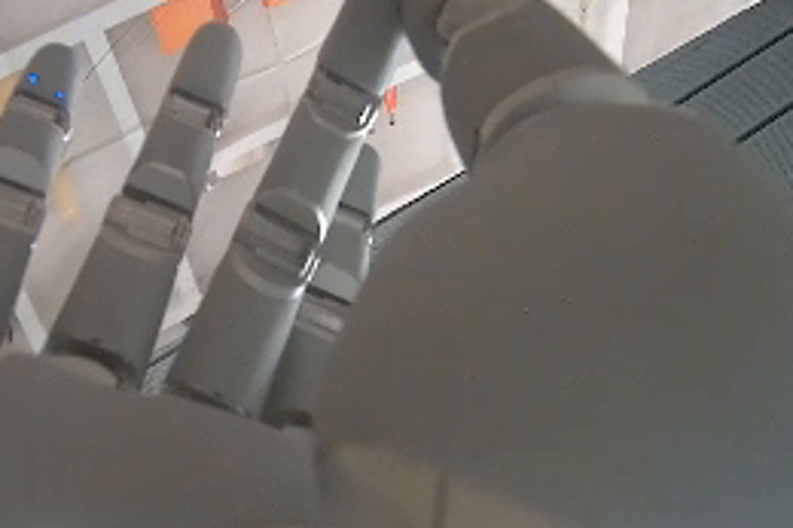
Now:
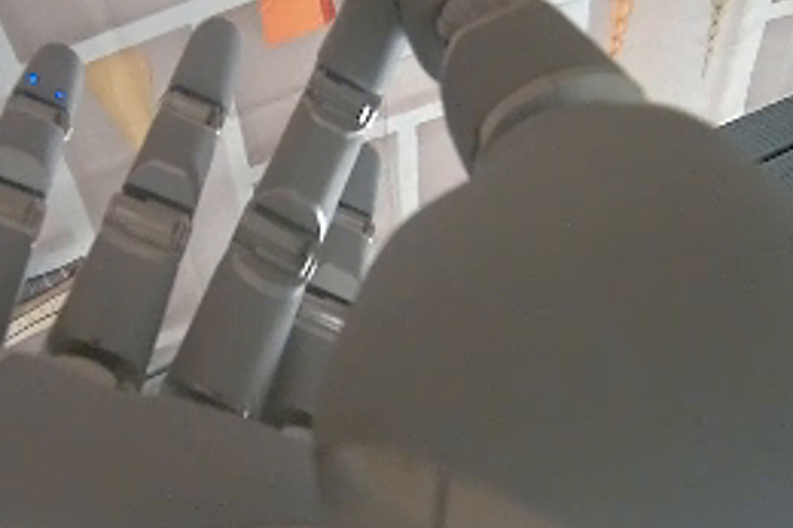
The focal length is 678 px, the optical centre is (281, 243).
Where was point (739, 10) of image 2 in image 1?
out of view
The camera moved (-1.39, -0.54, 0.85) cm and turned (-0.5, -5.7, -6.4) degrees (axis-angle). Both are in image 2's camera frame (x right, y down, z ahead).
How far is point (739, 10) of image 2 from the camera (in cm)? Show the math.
Match in image 1: out of view, so can't triangulate
Depth ≈ 69.9 cm
